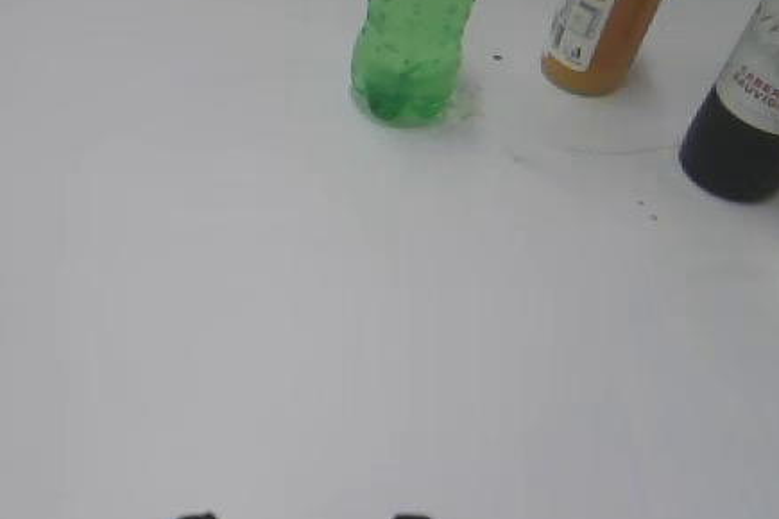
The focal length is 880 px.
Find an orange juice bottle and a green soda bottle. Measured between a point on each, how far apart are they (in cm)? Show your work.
Orange juice bottle: at (602, 17), depth: about 45.7 cm
Green soda bottle: at (416, 34), depth: about 43.1 cm
Difference across the image: about 10.1 cm
Depth difference = 45.7 - 43.1 = 2.6 cm
Total distance = sqrt(difference across the image^2 + depth difference^2) = sqrt(10.1^2 + 2.6^2) = 10.4 cm
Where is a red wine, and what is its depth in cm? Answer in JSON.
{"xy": [772, 77], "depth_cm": 39.3}
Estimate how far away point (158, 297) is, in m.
0.390
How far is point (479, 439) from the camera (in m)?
0.354
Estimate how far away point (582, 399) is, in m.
0.372
